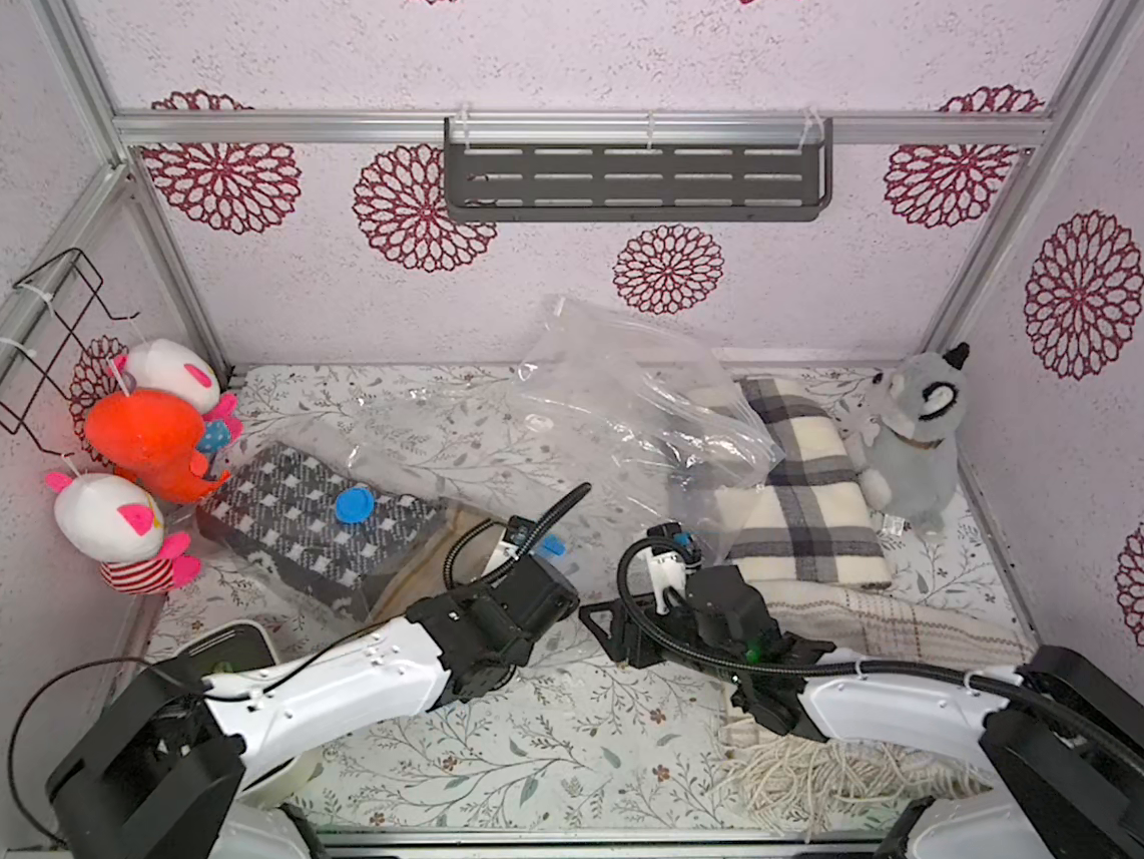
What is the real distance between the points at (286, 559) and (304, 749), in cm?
47.2
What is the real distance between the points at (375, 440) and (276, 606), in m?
0.292
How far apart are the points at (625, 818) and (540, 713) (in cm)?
14.6
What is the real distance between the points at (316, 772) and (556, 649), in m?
0.306
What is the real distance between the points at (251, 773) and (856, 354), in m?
1.139
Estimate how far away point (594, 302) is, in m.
1.198
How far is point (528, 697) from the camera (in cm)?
89.2
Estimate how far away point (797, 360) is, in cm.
128.3
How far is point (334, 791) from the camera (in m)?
0.824
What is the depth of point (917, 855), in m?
0.635
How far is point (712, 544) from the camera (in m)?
0.947
